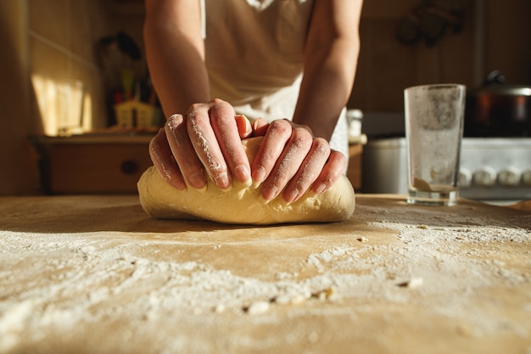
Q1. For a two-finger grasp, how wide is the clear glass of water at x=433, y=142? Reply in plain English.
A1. Looks like 2.4 inches.

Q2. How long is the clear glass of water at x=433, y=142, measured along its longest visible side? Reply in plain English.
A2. Maybe 5.5 inches.

